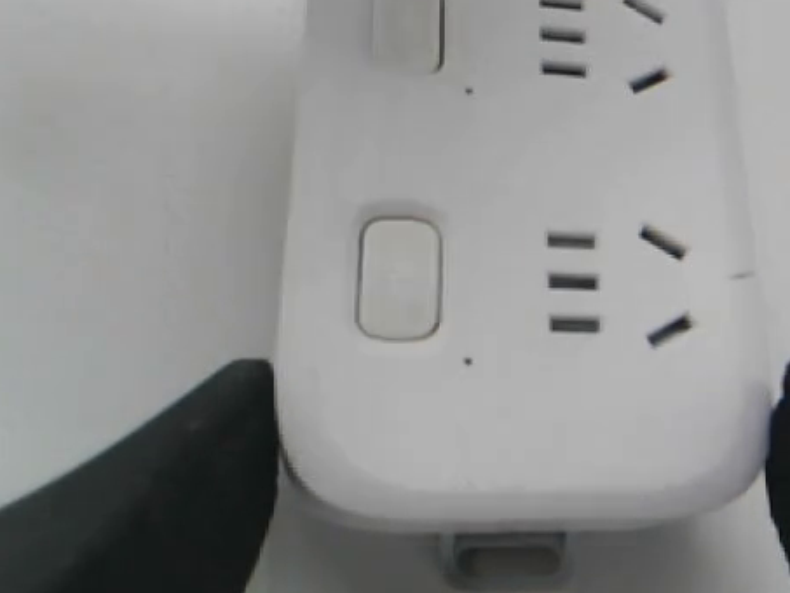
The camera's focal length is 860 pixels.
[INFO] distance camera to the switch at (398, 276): 10.8 cm
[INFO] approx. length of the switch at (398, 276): 1.6 cm
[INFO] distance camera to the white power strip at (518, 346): 10.7 cm
